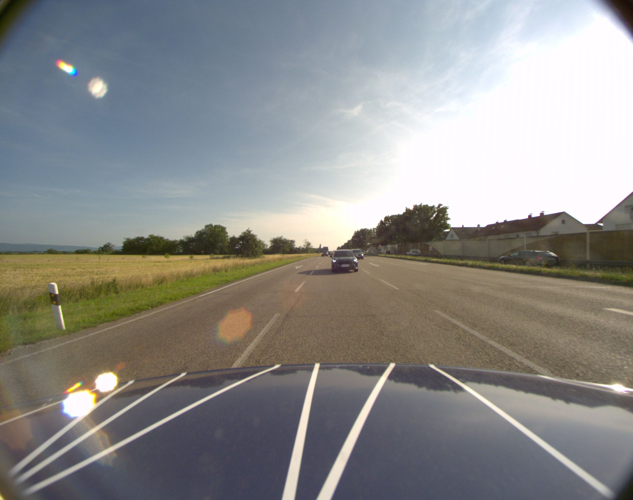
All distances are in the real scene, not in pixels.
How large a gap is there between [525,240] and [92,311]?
3557 centimetres

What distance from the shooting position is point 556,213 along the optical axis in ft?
150

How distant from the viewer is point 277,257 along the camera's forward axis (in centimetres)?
3407

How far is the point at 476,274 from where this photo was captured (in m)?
12.0

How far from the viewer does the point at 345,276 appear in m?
13.1

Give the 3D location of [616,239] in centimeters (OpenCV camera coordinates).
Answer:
(2297, -101, 1707)

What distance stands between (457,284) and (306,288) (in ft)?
20.7

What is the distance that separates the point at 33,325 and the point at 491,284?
14.6 metres

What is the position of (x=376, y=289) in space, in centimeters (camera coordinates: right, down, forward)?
(233, 146, 885)

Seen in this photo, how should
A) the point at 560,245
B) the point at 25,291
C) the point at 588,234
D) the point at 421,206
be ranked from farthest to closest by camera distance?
the point at 421,206, the point at 560,245, the point at 588,234, the point at 25,291

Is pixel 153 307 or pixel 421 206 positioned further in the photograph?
pixel 421 206

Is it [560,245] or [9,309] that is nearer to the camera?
[9,309]

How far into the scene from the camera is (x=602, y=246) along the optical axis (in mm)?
17968

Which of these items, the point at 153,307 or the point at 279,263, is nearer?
the point at 153,307

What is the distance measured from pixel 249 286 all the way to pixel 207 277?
4950mm

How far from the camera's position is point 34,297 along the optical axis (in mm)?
7885

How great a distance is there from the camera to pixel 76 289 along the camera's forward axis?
8.54m

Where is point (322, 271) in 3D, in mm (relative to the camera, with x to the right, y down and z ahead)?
(354, 1412, 16798)

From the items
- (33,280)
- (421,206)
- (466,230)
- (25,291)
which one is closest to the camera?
(25,291)

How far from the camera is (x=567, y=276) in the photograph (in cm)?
956

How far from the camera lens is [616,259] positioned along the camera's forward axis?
619 inches

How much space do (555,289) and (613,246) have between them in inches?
702

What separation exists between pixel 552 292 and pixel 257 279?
13213 mm
